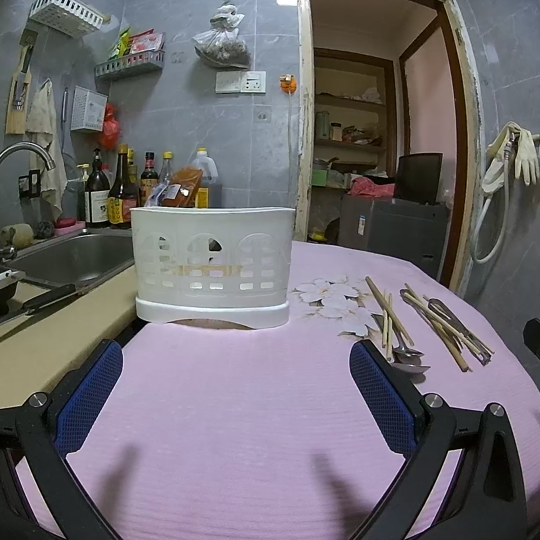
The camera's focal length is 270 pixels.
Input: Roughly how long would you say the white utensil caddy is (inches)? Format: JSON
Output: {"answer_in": 6.9}
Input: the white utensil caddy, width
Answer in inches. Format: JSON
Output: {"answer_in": 4.5}
